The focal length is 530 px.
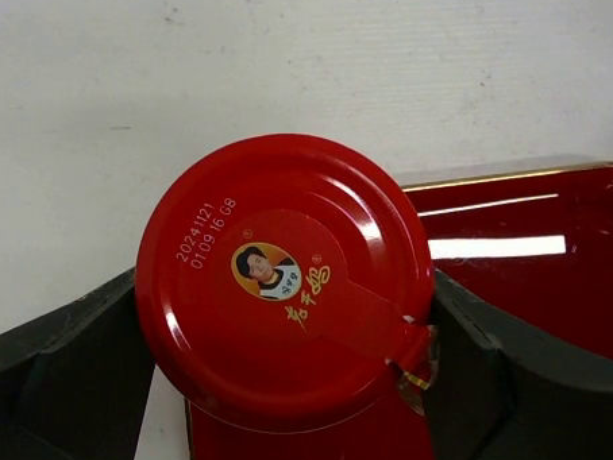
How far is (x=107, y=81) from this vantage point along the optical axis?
0.887ft

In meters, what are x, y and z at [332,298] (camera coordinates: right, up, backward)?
(0.006, -0.015, -0.115)

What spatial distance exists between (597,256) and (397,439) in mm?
135

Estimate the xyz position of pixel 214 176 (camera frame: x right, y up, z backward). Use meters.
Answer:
(-0.021, 0.012, -0.119)

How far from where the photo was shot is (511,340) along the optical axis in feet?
0.286

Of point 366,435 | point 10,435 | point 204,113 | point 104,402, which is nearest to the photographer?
point 10,435

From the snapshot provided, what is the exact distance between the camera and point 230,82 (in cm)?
27.4

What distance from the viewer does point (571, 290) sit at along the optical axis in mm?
261

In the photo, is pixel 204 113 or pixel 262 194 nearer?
pixel 262 194

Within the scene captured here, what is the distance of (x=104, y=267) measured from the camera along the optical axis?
25.3 centimetres

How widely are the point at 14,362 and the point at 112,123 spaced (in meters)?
0.210

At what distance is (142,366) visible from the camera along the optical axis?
0.419 ft

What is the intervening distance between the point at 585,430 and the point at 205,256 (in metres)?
0.080

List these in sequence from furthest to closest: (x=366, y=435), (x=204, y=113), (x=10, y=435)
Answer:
(x=204, y=113), (x=366, y=435), (x=10, y=435)

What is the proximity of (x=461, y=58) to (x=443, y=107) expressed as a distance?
3.1 centimetres

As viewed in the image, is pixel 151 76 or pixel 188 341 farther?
pixel 151 76

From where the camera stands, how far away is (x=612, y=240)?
0.266 meters

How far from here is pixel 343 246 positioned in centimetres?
11.8

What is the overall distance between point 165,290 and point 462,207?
18.6cm

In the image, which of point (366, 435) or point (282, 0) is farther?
point (282, 0)

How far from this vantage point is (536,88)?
28.3 cm

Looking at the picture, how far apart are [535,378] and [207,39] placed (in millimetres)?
256

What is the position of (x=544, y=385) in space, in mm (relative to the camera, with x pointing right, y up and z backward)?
(29, -19, -65)
